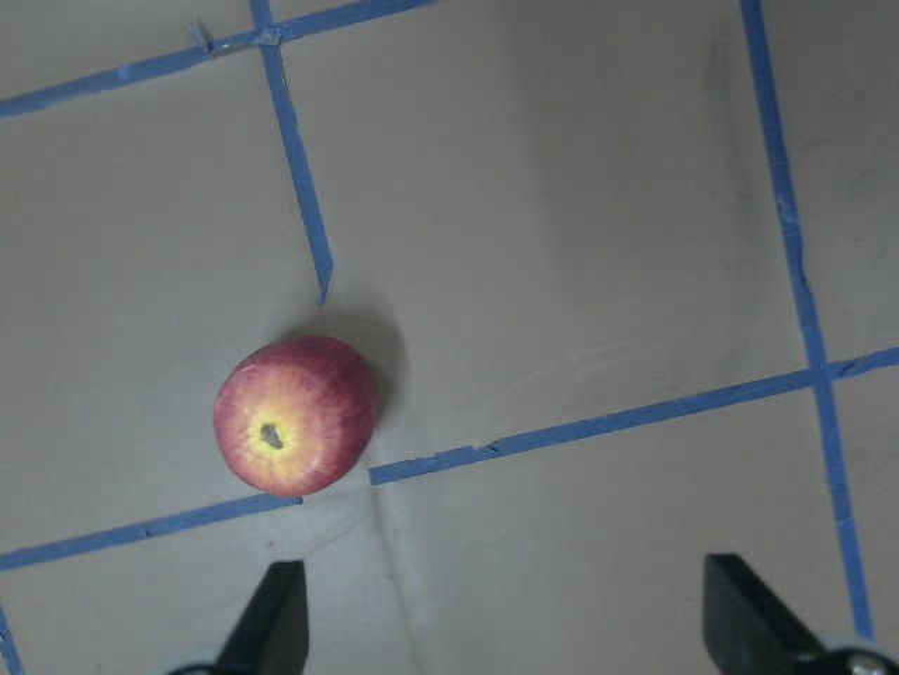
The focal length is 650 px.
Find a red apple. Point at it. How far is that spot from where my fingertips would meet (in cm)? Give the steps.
Where the fingertips would meet: pixel (500, 573), depth ≈ 16.0 cm
Red apple: pixel (298, 407), depth ≈ 29.1 cm
Ahead = object depth − fingertip depth = 29.1 − 16.0 = 13.1 cm
Right of the fingertips ≈ -8.0 cm
Down from the fingertips ≈ -2.7 cm
Distance = √(ahead² + right² + down²) = √(13.1² + (-8.0)² + (-2.7)²) = 15.6 cm
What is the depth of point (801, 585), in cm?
36.1
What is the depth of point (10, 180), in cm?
34.5
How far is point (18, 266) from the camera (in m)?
0.351
